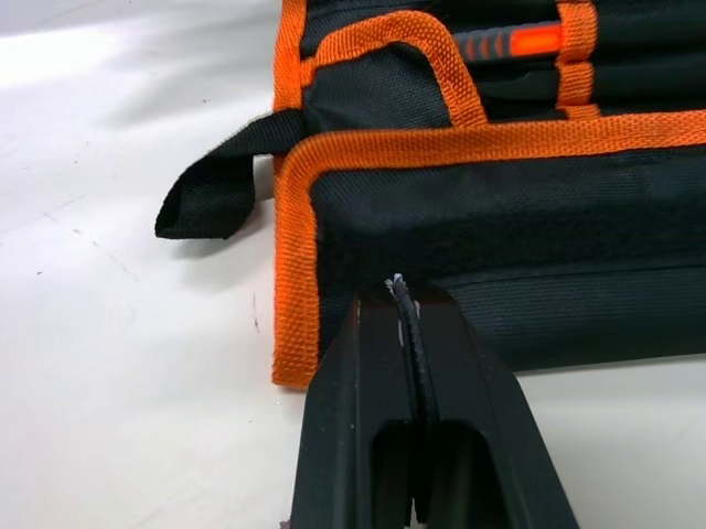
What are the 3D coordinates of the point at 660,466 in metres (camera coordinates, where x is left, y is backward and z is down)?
(-0.061, -0.086, 0.041)

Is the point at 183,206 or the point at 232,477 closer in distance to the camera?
the point at 232,477

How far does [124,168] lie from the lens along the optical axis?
143 mm

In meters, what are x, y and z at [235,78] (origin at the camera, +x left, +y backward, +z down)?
(0.046, -0.169, -0.071)

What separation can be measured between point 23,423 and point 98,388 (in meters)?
0.016

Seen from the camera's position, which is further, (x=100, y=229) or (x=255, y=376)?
(x=100, y=229)

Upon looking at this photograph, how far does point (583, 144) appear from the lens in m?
0.108

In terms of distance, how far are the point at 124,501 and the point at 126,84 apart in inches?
5.98

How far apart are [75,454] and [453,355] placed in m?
0.082

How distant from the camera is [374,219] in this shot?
10.1 centimetres

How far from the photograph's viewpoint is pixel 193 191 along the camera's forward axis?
0.117 m

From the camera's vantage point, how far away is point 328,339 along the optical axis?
0.094 meters

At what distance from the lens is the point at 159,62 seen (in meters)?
0.178

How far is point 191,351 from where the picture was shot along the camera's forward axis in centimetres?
10.4

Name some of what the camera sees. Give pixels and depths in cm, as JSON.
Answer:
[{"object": "small black strap", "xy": [216, 193], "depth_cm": 12.0}]

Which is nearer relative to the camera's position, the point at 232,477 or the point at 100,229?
the point at 232,477

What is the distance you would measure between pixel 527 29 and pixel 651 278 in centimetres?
7.9

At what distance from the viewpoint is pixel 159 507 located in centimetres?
8.5
